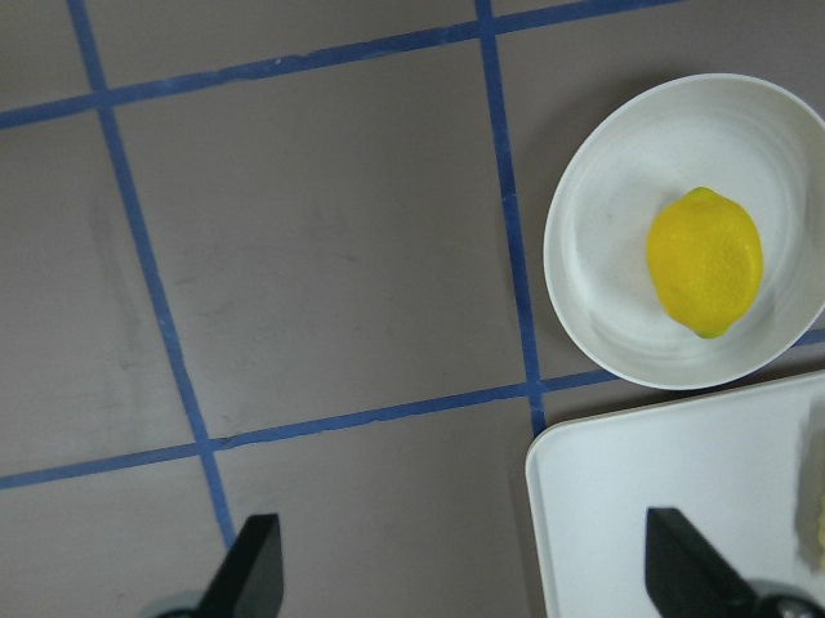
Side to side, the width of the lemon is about 77 millimetres.
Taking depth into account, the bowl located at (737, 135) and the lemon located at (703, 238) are 89 millimetres apart.
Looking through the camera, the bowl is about 382 millimetres away.
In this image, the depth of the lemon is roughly 345 millimetres.
